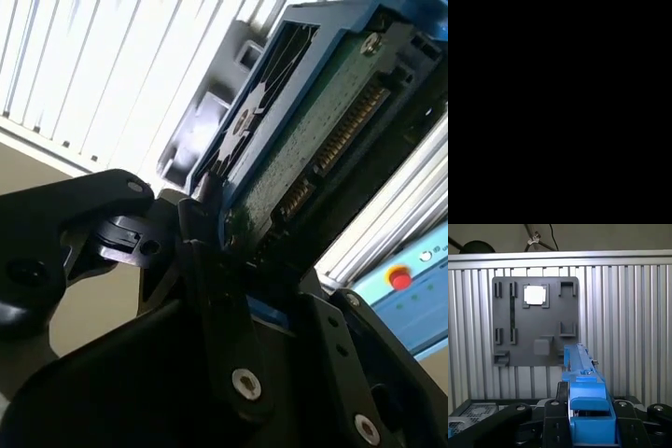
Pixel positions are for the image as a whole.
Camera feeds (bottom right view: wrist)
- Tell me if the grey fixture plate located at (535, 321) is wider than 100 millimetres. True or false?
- True.
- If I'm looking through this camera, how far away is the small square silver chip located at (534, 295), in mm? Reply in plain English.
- Roughly 481 millimetres from the viewpoint.
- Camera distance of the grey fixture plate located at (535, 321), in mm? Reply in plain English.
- Somewhere near 491 millimetres.
